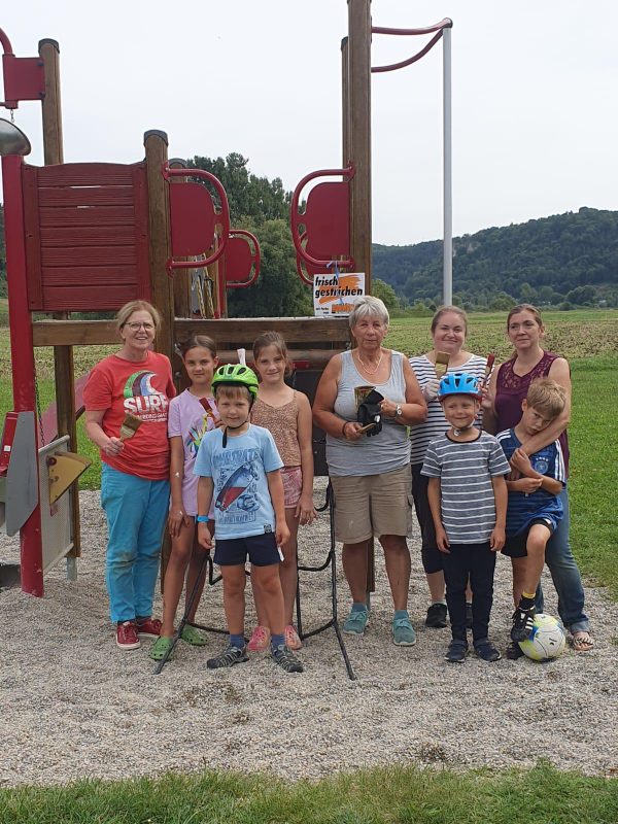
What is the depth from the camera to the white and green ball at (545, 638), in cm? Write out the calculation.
Edges: (542, 613), (542, 662)
Physical size across the line of sight ≈ 24.7 cm
Apparent size = 662 − 613 = 49 px
Focal length ≈ 870 px
Depth = focal length × physical size ÷ apparent size = 870 × 24.7 ÷ 49 = 438.6 cm
